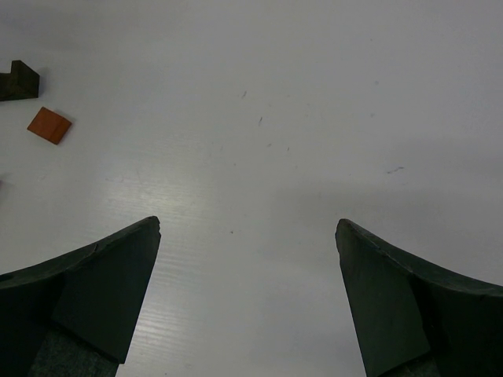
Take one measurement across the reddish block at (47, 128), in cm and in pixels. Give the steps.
Actual span ≈ 2.9 cm
Edges: (42, 137), (56, 113)
Span in pixels = √((56 - 42)² + (137 - 113)²) = 28 px
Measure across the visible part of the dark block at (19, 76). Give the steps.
Actual span ≈ 4.1 cm
Edges: (19, 60), (19, 99)
Span in pixels = 99 - 60 = 39 px
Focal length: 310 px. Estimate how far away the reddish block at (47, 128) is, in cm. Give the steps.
Depth = focal length · actual span / span in pixels = 310 · 2.9 / 28 = 32.1 cm
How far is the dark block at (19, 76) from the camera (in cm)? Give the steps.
Depth = focal length · actual span / span in pixels = 310 · 4.1 / 39 = 32.6 cm
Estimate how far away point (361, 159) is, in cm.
32.4
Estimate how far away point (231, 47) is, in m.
0.355
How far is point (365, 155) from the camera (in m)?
0.325
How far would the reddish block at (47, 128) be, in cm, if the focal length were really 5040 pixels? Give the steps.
Depth = focal length · actual span / span in pixels = 5040 · 2.9 / 28 = 522.0 cm
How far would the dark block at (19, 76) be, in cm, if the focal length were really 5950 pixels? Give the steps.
Depth = focal length · actual span / span in pixels = 5950 · 4.1 / 39 = 625.5 cm
